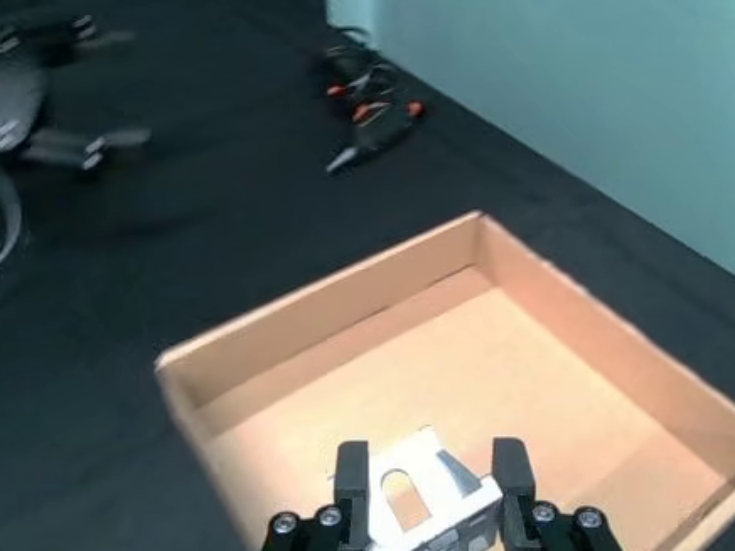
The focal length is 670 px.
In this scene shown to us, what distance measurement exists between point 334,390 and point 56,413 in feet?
0.455

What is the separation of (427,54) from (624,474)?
84.3cm

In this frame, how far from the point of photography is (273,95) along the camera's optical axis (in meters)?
0.578

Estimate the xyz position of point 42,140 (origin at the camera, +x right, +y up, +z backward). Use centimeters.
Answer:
(-16.5, 6.9, -33.5)

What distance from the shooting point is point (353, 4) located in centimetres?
110.2

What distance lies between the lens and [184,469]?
1.036ft

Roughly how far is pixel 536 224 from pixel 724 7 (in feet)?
1.165

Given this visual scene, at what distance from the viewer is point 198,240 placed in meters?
0.434

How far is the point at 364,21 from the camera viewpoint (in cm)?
112.1

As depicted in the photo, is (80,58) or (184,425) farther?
(80,58)

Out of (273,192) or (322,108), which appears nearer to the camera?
(273,192)

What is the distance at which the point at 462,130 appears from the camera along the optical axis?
0.541m

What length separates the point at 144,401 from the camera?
1.122 feet

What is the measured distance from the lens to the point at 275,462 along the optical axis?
317mm

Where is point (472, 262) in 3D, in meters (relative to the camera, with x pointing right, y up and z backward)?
(0.066, 0.009, -0.415)

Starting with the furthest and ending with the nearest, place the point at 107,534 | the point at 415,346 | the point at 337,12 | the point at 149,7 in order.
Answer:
the point at 337,12, the point at 149,7, the point at 415,346, the point at 107,534

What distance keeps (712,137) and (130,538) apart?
2.147 feet

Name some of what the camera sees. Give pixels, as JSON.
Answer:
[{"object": "angle iron", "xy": [423, 509]}]
